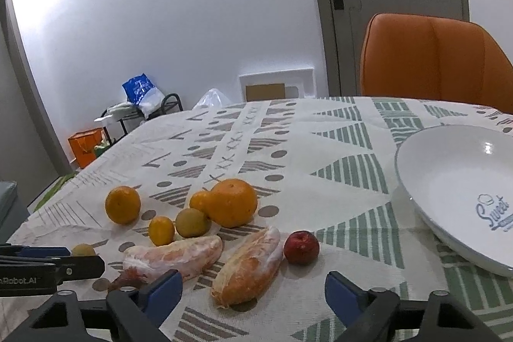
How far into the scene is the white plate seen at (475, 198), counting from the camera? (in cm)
Roughly 21 centimeters.

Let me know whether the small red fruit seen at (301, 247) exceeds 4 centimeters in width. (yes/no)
No.

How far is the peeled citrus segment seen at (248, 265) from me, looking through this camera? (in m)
Roughly 0.18 meters.

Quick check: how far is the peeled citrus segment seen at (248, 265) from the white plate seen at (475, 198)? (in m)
Roughly 0.21 meters.

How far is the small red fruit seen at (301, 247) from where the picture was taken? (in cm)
Roughly 20 centimeters.

